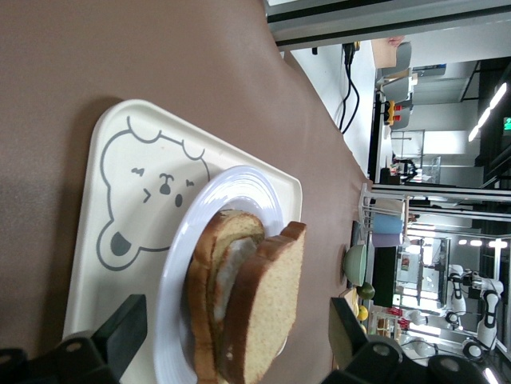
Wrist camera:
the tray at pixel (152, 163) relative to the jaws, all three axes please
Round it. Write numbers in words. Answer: Left by seven centimetres; up by eight centimetres; forward by seven centimetres
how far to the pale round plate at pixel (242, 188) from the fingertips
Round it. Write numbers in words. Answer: Fourteen centimetres
